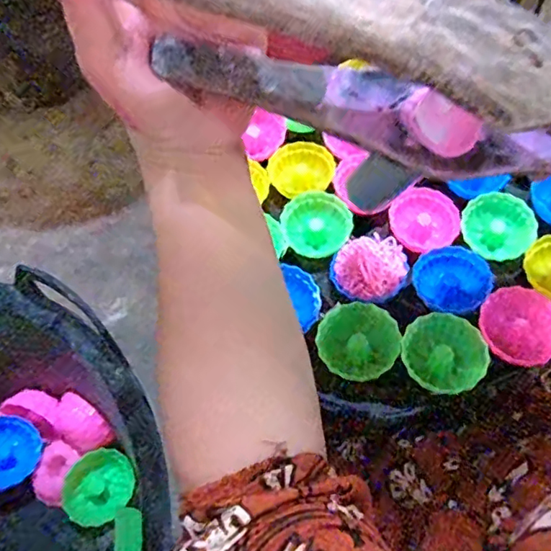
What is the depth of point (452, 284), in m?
0.431
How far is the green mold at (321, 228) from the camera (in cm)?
47.9
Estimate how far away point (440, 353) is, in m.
0.389
